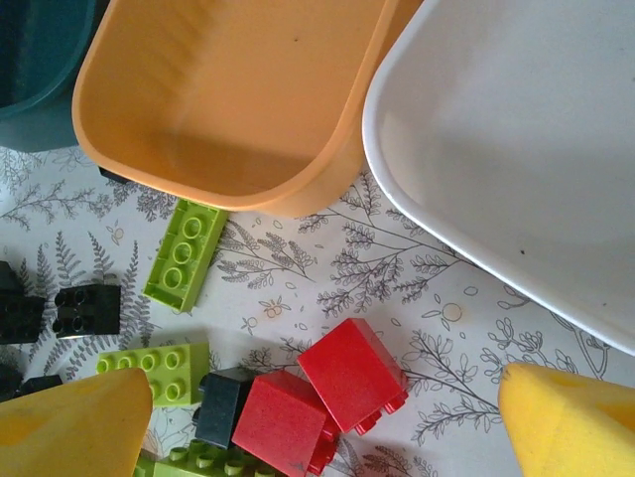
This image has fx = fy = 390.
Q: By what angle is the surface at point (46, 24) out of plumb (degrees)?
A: 88
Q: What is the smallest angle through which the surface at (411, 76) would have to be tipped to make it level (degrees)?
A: 85
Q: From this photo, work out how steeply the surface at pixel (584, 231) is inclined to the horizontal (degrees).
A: 1
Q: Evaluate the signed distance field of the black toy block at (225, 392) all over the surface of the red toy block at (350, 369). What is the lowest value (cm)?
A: 3
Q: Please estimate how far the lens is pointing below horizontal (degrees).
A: 68
